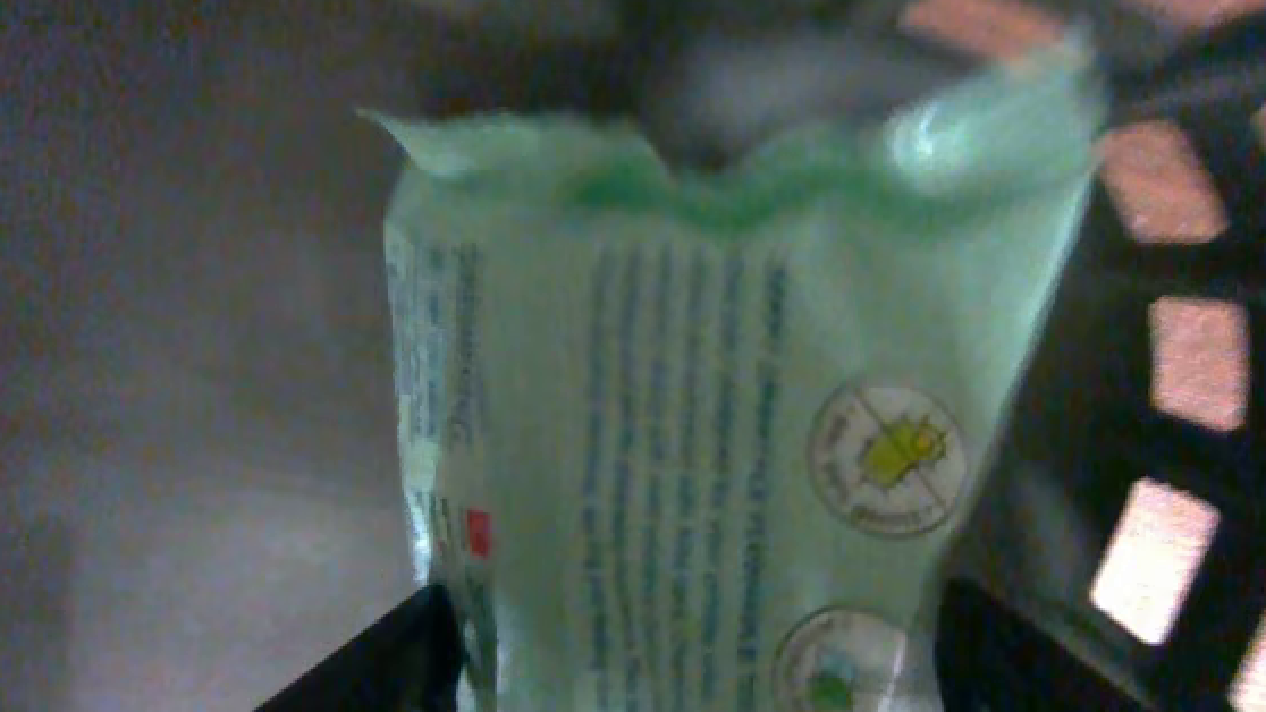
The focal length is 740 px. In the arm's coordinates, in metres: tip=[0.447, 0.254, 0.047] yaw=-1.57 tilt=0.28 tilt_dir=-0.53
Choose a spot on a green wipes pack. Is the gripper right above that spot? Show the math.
Green wipes pack: at (713, 352)
Spot straight below the gripper: (696, 622)
Error right in the picture ≈ 0.000 m
Error up in the picture ≈ 0.036 m
Picture right, in the arm's axes = (cos(yaw), sin(yaw)) = (cos(-1.57), sin(-1.57)) = (0.001, -1.000)
Picture up, in the arm's axes = (-sin(yaw), cos(yaw)) = (1.000, 0.001)
Move = error right × picture right + error up × picture up = 0.000 × (0.001, -1.000) + 0.036 × (1.000, 0.001) = (0.036, 0.000) m
Target = tip + move = (0.447, 0.254) + (0.036, 0.000) = (0.483, 0.254) m
Distance to move = √(0.036² + 0.000²) = 0.036 m
Lined up (within 0.02 m)? 0.036 ≥ 0.02, so no
